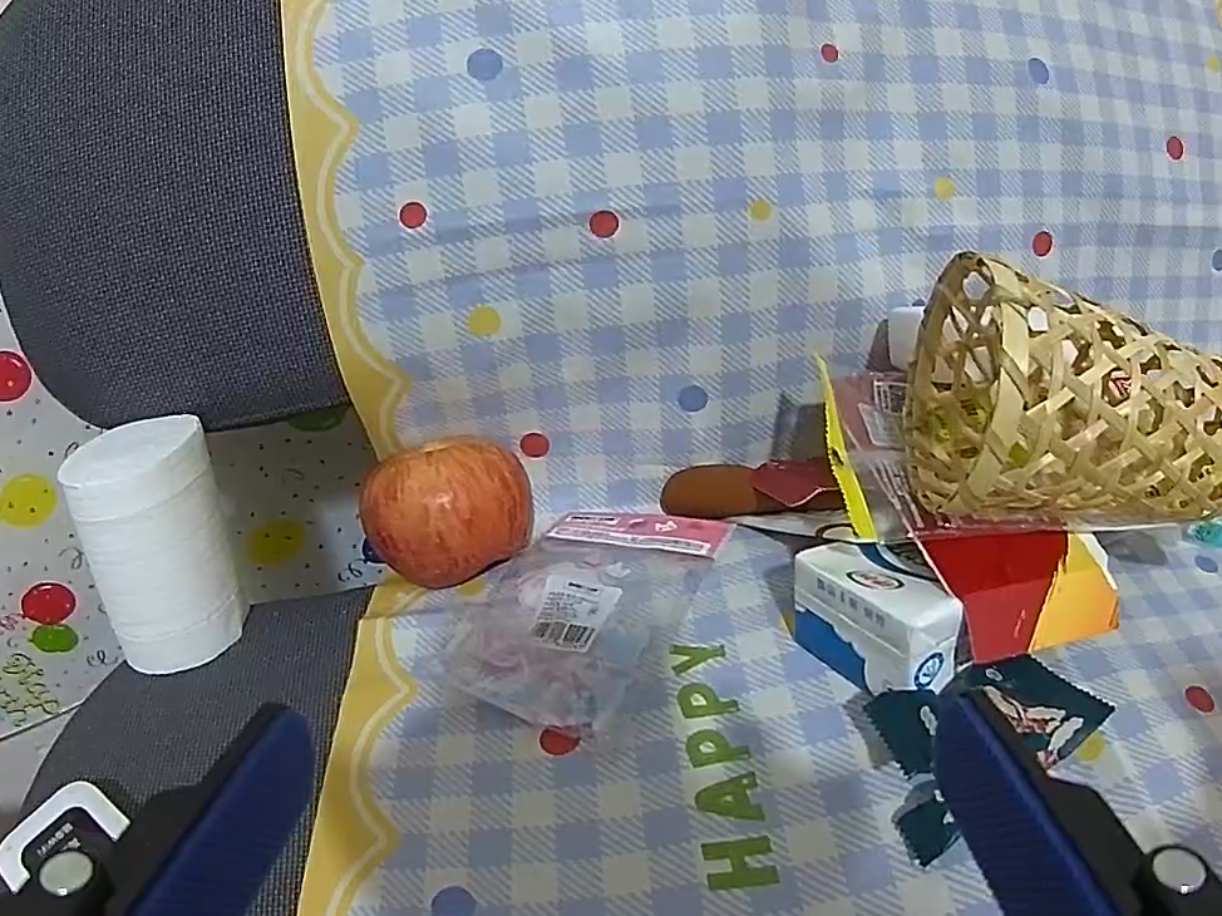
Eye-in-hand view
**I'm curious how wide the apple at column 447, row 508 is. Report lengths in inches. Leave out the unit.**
3.1

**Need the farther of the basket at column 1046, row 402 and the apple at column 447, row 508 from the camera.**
apple

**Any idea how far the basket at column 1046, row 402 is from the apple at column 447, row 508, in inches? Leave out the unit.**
9.8

